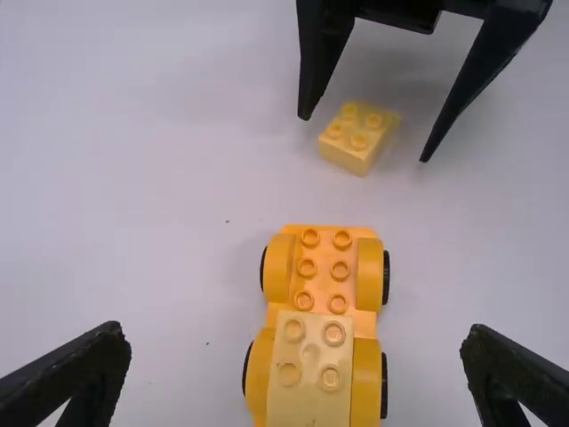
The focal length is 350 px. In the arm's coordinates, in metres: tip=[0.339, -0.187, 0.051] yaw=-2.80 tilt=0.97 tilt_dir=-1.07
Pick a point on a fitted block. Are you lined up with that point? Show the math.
Fitted block: pixel (312, 395)
Where the gripper would land if it went straight down: (320, 360)
Offset right in the image ≈ -0.003 m
Offset up in the image ≈ -0.013 m
Image right, in the arm's axes = (cos(yaw), sin(yaw)) = (cos(-2.80), sin(-2.80)) = (-0.942, -0.335)
Image up, in the arm's axes = (-sin(yaw), cos(yaw)) = (0.335, -0.942)
Move = offset right * image right + offset up * image up = -0.003 * (-0.942, -0.335) + (-0.013) * (0.335, -0.942) = (-0.002, 0.013) m
Goal = tip + move = (0.339, -0.187) + (-0.002, 0.013) = (0.337, -0.174) m
Length of the move = sqrt((-0.002)^2 + 0.013^2) = 0.013 m
Lined up (within 0.02 m)? 0.013 < 0.02, so yes
